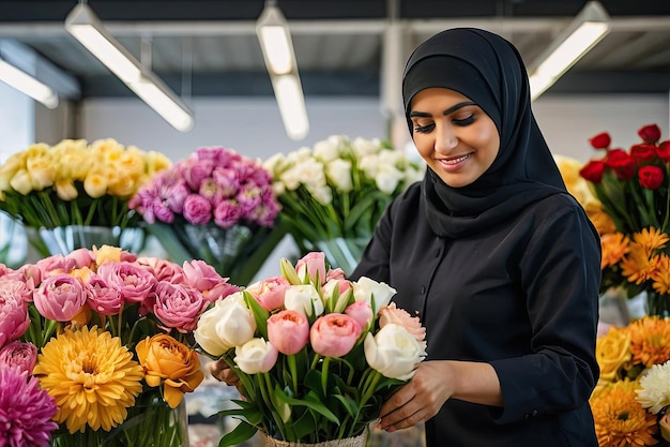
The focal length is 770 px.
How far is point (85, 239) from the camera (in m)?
1.841
